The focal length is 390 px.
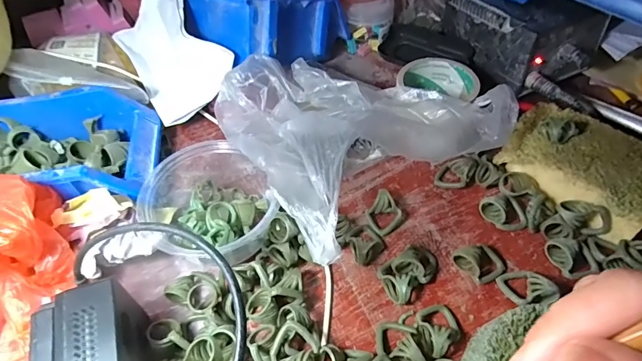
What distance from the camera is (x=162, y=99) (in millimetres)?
439

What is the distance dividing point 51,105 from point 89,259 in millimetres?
178

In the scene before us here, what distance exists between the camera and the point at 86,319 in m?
0.24

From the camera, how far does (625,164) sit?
0.34 m

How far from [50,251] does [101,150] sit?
131 mm

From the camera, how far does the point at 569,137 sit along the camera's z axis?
35.6 centimetres

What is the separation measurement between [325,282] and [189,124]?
0.842 feet

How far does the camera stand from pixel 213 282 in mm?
326

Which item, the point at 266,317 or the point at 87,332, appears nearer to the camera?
the point at 87,332

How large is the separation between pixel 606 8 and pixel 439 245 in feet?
0.96

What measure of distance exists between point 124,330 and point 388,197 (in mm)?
229

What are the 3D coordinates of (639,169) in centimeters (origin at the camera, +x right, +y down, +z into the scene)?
(27.2, -1.0, 33.4)

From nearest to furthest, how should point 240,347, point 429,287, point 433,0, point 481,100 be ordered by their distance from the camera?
point 240,347 → point 429,287 → point 481,100 → point 433,0

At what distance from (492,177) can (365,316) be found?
0.18 m

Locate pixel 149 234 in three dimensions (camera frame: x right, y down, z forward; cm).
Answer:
(-14.1, 4.4, 32.1)

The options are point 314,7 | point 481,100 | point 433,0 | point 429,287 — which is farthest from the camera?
point 433,0

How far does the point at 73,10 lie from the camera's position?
0.53 metres

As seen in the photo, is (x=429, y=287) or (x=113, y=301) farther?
(x=429, y=287)

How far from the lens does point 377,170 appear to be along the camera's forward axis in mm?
404

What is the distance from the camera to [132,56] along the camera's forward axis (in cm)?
45.8

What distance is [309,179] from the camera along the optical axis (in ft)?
0.92

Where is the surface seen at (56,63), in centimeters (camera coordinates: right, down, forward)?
(-28.8, -12.7, 42.9)

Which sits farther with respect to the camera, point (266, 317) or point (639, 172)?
point (639, 172)
